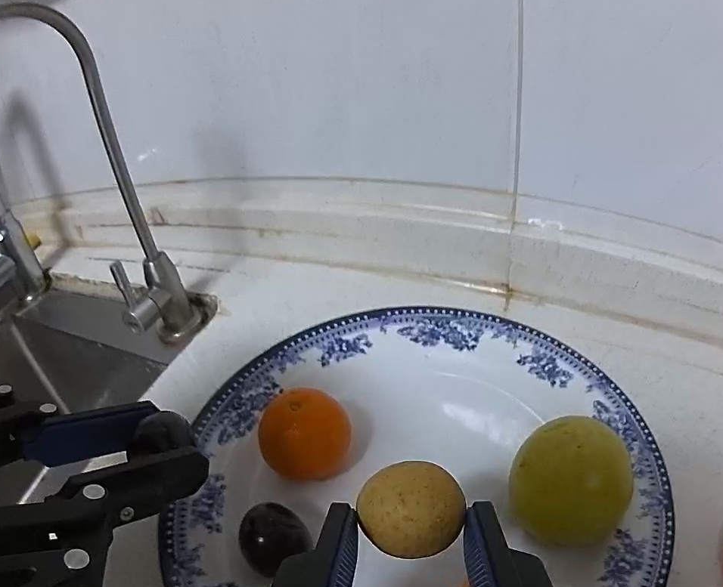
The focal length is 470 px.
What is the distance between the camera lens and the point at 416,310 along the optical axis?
25.3 cm

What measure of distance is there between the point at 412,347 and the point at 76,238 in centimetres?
44.0

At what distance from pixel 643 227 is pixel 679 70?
3.74 inches

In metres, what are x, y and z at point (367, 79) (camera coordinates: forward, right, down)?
(0.257, 0.001, -0.128)

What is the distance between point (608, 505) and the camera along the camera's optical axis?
126mm

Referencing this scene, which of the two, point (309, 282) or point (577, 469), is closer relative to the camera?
point (577, 469)

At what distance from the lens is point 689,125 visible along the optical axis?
0.185 meters

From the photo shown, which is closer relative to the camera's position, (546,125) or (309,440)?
(309,440)

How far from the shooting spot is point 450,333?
240 mm

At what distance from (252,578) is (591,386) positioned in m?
0.170

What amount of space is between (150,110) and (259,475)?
0.308 m

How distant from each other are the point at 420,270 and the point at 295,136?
124 mm

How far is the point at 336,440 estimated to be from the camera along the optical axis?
17.7cm

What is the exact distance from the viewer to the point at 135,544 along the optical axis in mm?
166

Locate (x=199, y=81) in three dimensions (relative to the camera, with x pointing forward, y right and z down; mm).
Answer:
(304, -120, -160)

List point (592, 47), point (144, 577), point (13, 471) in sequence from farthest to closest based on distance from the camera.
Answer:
point (13, 471) → point (592, 47) → point (144, 577)

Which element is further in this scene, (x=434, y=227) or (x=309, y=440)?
(x=434, y=227)

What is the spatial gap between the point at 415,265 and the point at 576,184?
0.378 ft

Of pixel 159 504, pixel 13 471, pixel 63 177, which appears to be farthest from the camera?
pixel 63 177

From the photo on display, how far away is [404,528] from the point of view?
9.9 cm

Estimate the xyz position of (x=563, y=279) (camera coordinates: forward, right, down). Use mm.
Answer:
(258, 118, -11)

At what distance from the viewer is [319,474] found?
0.176m

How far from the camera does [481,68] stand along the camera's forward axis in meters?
0.225
